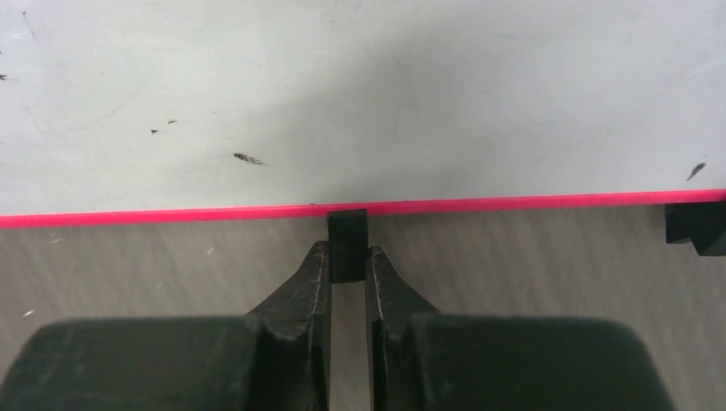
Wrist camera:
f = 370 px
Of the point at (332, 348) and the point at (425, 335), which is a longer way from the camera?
The point at (332, 348), by depth.

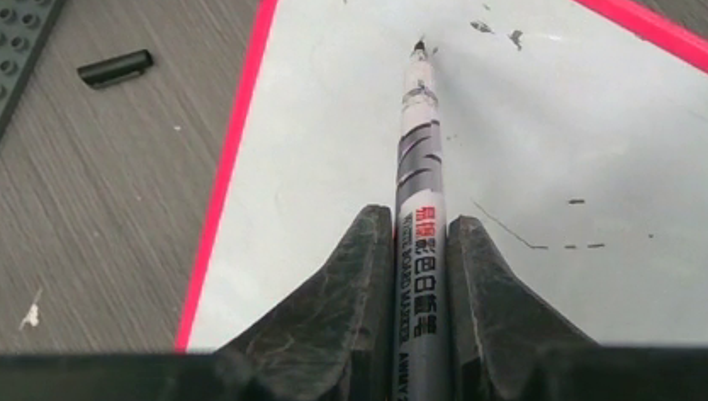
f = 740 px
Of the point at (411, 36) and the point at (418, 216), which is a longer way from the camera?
The point at (411, 36), by depth.

